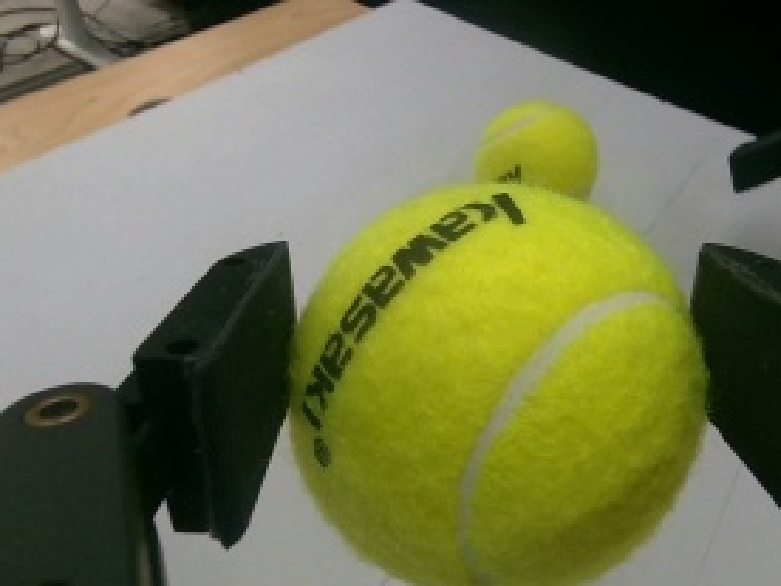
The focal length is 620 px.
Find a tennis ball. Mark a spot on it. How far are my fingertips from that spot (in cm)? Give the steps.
Where the fingertips would meet: pixel (479, 313), depth ≈ 10.8 cm
Tennis ball: pixel (499, 375), depth ≈ 6.5 cm
Forward = object depth − fingertip depth = 6.5 − 10.8 = -4.3 cm
Right of the fingertips ≈ 0.0 cm
Down from the fingertips ≈ 0.8 cm
Distance = √(forward² + right² + down²) = √((-4.3)² + 0.0² + 0.8²) = 4.4 cm
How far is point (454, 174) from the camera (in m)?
0.379
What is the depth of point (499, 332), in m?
0.066
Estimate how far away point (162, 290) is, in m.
0.286
